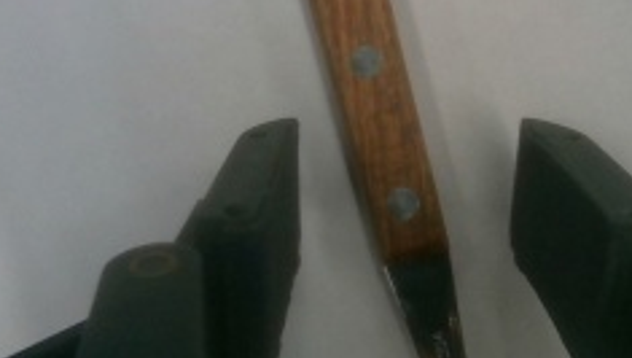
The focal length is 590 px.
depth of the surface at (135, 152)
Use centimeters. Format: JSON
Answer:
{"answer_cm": 12.2}
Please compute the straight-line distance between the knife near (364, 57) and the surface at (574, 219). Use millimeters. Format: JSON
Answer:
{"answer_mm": 48}
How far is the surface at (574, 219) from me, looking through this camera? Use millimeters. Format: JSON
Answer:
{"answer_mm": 75}
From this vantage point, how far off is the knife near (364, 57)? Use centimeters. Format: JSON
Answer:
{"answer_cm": 10.5}
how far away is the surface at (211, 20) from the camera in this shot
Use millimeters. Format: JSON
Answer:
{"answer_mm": 118}
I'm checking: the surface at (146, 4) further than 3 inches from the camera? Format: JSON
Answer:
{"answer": true}
